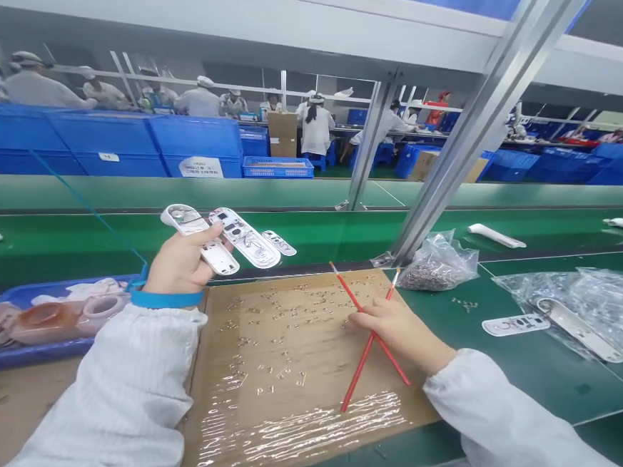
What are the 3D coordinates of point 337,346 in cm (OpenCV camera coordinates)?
(4.1, 23.4, 33.8)

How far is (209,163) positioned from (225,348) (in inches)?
73.37

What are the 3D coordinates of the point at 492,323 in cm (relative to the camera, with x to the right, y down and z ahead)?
(34.1, 22.4, 39.1)

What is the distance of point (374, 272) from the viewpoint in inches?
19.47

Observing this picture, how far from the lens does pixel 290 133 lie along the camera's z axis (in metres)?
2.820

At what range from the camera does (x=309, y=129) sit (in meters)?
3.304

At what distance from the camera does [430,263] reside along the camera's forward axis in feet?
1.411

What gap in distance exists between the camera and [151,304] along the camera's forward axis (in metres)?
0.224

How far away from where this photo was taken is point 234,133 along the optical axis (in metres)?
1.720

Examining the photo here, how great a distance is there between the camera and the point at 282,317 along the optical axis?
1.245 feet

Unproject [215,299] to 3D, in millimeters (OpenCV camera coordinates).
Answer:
(-173, 159, 408)

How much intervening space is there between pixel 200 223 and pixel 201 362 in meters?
0.257

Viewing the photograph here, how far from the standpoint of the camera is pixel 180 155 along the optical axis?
1731 mm

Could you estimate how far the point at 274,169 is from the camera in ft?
6.343
